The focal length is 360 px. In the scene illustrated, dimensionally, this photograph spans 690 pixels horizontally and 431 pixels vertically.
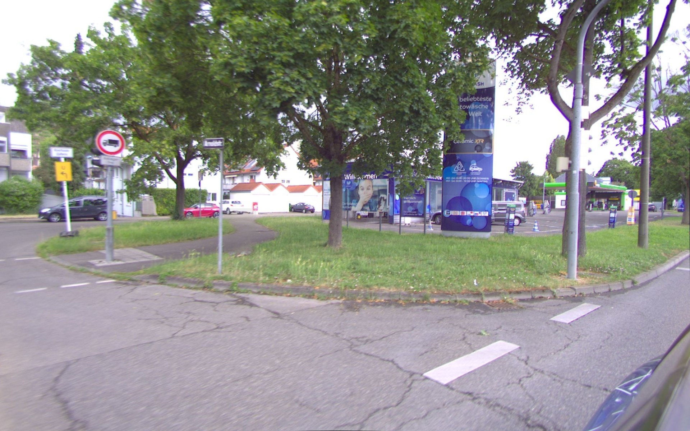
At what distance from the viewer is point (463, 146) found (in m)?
15.2

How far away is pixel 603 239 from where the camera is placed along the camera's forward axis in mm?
14729

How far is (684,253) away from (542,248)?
5794 mm

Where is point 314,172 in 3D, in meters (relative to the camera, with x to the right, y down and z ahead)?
(-0.71, -1.02, 9.83)

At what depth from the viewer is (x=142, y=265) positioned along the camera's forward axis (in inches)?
326

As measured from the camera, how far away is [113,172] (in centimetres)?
4392

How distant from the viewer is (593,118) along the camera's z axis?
371 inches

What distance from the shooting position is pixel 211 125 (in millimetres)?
8958

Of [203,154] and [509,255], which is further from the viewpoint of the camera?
[203,154]

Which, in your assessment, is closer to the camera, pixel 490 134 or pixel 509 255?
pixel 509 255

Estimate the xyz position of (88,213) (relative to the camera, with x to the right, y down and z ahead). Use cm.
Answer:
(-1844, 16, 2610)

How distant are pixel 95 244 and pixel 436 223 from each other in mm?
19425

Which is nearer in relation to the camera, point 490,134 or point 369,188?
point 490,134

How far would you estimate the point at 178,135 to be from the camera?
17.1 metres

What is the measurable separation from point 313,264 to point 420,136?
3.48 meters

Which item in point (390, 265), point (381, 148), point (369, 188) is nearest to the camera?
point (390, 265)

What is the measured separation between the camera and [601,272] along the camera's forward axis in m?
7.98

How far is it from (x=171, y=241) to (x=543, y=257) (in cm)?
1131

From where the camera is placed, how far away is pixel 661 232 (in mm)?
17591

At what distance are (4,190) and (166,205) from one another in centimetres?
1135

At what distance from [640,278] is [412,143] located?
18.7ft

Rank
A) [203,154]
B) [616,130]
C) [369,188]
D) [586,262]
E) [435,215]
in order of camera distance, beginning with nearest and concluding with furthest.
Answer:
[586,262], [369,188], [203,154], [435,215], [616,130]

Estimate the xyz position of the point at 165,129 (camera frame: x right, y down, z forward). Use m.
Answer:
(-8.23, -3.72, 16.80)
